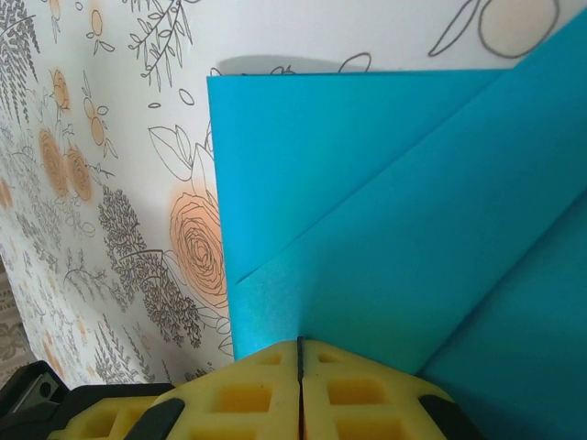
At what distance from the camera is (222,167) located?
9.2 cm

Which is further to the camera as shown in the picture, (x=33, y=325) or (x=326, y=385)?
(x=33, y=325)

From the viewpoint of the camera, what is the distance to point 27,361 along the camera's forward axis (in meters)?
0.62

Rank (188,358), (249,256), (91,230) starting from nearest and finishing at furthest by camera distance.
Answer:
(249,256) → (188,358) → (91,230)

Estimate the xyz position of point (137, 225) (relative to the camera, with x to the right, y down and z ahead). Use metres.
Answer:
(-0.065, 0.003, 0.146)

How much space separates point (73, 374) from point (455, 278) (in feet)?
1.31

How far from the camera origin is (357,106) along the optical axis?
6.3 centimetres

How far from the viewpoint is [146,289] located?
15.8cm

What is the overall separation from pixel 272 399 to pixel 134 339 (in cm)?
15.2

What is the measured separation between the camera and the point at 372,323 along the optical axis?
0.240 feet

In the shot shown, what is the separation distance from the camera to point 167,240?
131mm

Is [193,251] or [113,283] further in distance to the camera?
[113,283]

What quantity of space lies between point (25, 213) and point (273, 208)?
1.005ft

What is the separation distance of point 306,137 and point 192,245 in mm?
65

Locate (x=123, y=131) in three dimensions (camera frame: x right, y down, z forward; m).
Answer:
(-0.064, -0.033, 0.132)

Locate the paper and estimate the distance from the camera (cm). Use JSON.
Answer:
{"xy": [368, 187], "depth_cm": 6.5}

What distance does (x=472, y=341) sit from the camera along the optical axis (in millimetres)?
61

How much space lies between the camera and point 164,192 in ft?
0.40
